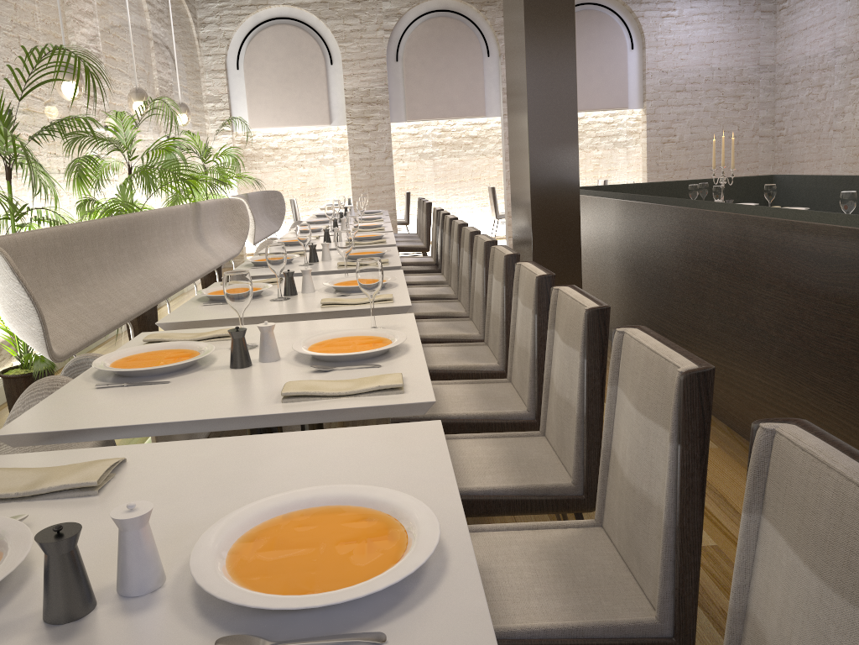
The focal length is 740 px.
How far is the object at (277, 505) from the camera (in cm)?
97.2
